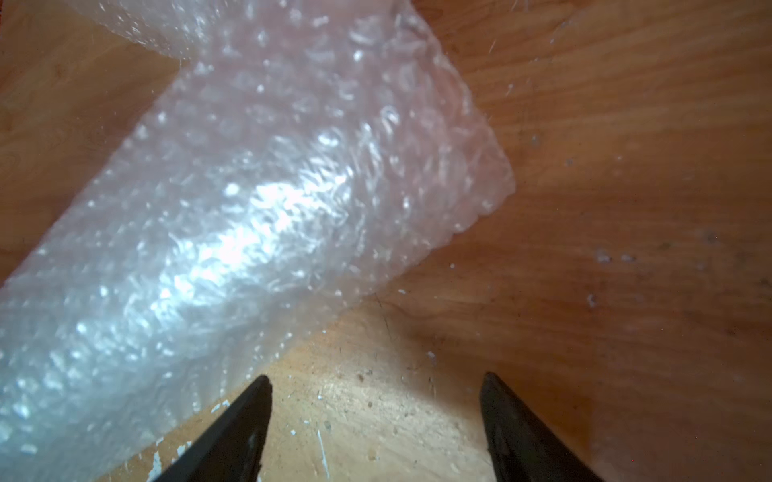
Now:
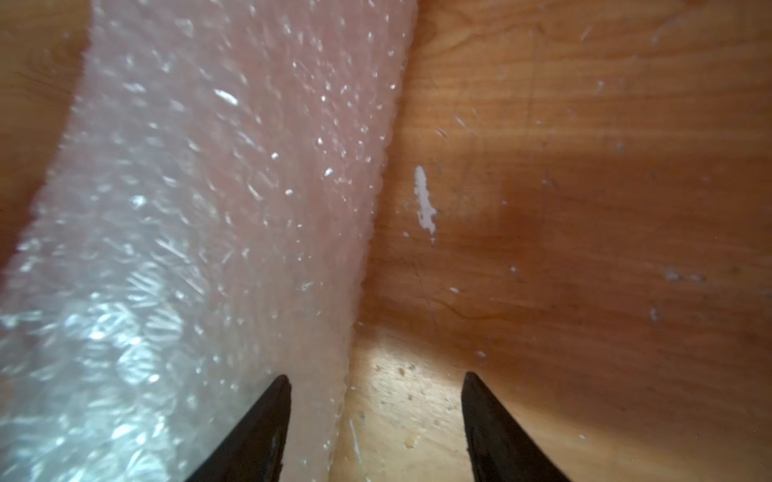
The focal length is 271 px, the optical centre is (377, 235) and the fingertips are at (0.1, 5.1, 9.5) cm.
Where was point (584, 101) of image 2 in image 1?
[498, 104]
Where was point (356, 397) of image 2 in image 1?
[322, 406]
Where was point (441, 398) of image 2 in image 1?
[398, 404]
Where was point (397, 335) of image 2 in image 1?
[355, 341]
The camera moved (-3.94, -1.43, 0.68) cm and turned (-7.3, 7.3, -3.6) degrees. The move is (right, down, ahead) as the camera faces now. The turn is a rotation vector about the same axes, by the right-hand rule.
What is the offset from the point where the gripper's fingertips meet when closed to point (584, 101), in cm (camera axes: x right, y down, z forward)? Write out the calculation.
In image 1: (498, 104)
Lens distortion: small
With the camera's turn undone = (498, 104) rotated by (7.3, -7.3, 3.6) degrees = (474, 74)
Shift in x = 474 − 584 = -110 px
Pixels from centre = 474 − 377 = 97 px
Depth = (focal length × move right − pixels from centre × move ahead) / shift = (271 × (-3.94) − 97 × 0.68) / (-110) = (-1067.74 − 65.96) / (-110) = -1133.7 / (-110) = 10.3 cm
Right of the camera ≈ 7.9 cm
Down from the camera ≈ -4.8 cm
Offset = (right, down, depth) − fingertips = (7.9, -4.8, 10.3) − (0.1, 5.1, 9.5) = (7.8, -9.9, 0.8) cm
Between the fingers? no
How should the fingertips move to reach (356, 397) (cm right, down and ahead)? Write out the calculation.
In image 1: (322, 406)
Lens distortion: small
With the camera's turn undone = (322, 406) rotated by (7.3, -7.3, 3.6) degrees = (281, 362)
Shift in x = 281 − 356 = -75 px
Pixels from centre = 281 − 377 = -96 px
Depth = (focal length × move right − pixels from centre × move ahead) / shift = (271 × (-3.94) − (-96) × 0.68) / (-75) = (-1067.74 − (-65.28)) / (-75) = -1002.46 / (-75) = 13.4 cm
Right of the camera ≈ -1.1 cm
Down from the camera ≈ 7.5 cm
Offset = (right, down, depth) − fingertips = (-1.1, 7.5, 13.4) − (0.1, 5.1, 9.5) = (-1.2, 2.4, 3.9) cm
Between the fingers? no
